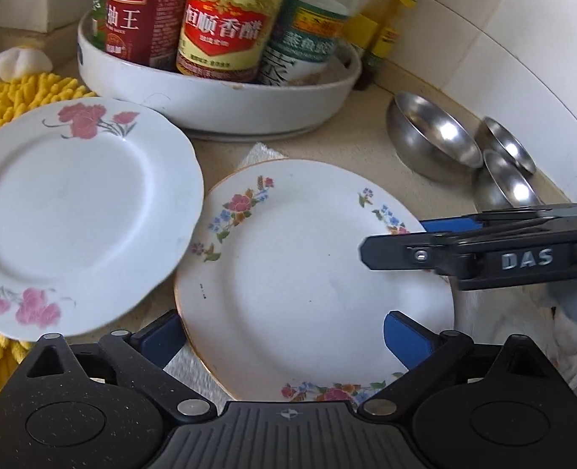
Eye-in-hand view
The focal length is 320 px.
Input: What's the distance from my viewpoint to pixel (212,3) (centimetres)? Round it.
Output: 14 cm
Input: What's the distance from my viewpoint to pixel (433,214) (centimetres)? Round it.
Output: 27 cm
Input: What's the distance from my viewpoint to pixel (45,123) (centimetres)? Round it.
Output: 16 cm
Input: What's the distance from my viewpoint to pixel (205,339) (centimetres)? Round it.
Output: 13 cm
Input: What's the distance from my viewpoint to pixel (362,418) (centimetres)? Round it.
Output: 6 cm
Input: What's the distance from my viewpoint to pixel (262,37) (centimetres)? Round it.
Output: 18 cm
